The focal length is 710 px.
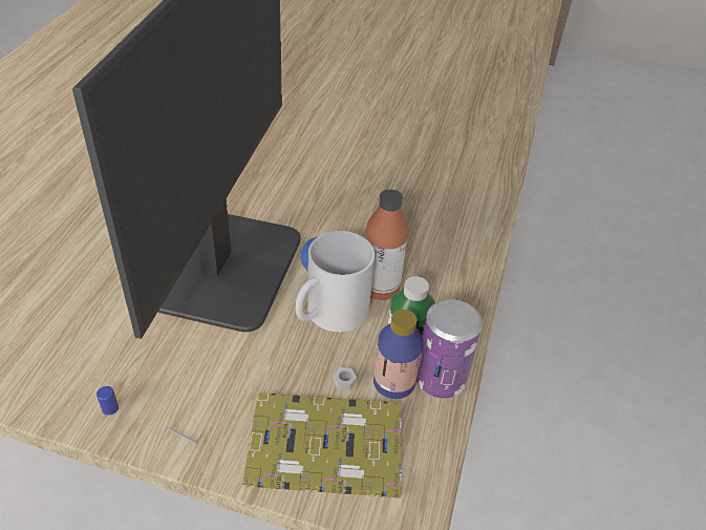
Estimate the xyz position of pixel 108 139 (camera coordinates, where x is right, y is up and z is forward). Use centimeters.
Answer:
(-21.6, 11.1, 62.6)

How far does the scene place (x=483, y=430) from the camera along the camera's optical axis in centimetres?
191.2

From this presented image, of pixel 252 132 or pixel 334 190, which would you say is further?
pixel 334 190

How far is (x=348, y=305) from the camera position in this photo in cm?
94.4

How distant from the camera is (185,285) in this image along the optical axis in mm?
1011

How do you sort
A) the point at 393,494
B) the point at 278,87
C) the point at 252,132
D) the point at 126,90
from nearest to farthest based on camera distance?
the point at 126,90 → the point at 393,494 → the point at 252,132 → the point at 278,87

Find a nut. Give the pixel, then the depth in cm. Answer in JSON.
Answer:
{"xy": [346, 374], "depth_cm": 91.9}

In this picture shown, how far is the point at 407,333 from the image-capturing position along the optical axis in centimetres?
83.4

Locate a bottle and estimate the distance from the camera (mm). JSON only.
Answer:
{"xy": [398, 356], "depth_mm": 845}

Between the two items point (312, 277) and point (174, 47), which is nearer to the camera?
point (174, 47)

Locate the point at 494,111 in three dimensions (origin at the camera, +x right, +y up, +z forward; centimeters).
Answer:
(27.6, 29.9, 140.3)

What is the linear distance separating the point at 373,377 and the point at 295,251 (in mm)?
259

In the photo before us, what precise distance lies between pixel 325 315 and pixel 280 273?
0.12m

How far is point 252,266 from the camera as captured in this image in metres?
1.05

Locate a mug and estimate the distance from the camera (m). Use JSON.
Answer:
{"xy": [335, 292], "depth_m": 0.924}

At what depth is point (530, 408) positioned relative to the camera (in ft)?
6.47

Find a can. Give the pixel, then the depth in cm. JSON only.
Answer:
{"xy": [448, 347], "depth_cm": 83.4}

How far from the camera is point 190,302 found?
98.9 centimetres

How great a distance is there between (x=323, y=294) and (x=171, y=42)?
37.2 cm

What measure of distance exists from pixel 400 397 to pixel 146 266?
14.06 inches

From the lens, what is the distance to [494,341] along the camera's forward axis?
7.015 ft
